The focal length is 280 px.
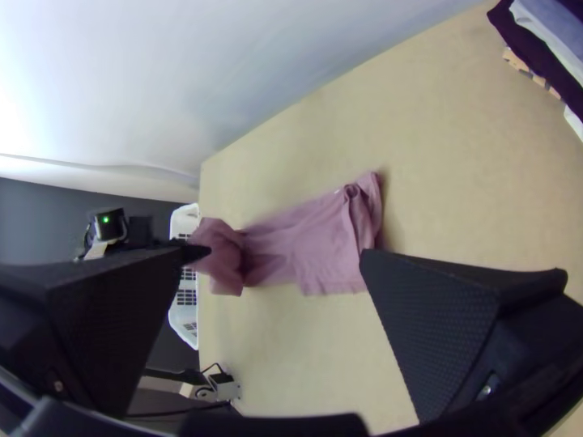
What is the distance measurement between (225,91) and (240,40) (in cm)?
18.6

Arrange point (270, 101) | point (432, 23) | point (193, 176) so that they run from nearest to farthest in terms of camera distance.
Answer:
point (432, 23) < point (270, 101) < point (193, 176)

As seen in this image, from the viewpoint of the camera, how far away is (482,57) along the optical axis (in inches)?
8.97

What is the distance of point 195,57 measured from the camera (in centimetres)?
46.6

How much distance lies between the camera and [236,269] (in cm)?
58.5

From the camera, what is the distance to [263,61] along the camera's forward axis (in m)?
0.498

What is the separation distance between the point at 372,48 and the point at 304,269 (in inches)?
16.97

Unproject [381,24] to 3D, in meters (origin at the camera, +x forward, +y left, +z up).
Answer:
(0.376, -0.163, 0.328)

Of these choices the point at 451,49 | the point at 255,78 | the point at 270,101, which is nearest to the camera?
the point at 451,49

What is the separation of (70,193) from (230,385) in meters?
1.609

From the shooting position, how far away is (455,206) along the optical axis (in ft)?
0.899

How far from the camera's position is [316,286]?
1.472 feet

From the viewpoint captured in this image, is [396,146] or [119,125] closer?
[396,146]

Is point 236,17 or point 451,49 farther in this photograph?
point 236,17

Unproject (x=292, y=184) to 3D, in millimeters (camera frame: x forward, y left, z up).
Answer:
(513, -2, 62)

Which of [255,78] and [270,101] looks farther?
[270,101]

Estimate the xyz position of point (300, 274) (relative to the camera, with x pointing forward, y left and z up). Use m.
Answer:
(0.481, -0.017, -0.099)

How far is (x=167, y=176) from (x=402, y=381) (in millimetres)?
1268

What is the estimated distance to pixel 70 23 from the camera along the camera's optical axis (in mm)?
277

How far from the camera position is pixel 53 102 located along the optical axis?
0.502 meters

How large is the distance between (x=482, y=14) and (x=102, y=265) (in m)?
0.420

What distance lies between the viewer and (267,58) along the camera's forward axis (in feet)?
1.605

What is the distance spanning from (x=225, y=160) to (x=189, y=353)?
161.2cm
